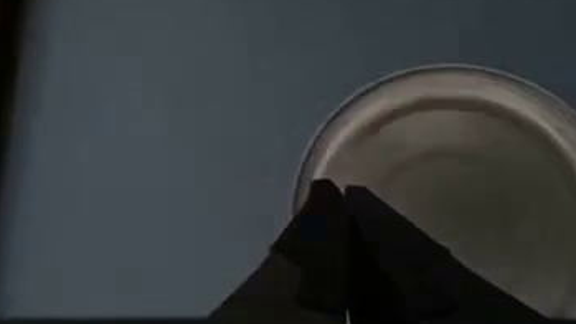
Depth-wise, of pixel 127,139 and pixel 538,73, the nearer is pixel 538,73.
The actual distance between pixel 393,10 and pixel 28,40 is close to 16.6 cm.
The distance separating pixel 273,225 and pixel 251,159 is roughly 2.6 cm.
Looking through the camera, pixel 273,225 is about 20.0 cm away.
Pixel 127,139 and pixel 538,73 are 15.7 cm apart.
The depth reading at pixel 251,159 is 20.1 cm.
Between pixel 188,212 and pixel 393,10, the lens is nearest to pixel 393,10.
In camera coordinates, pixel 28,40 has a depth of 24.1 cm.
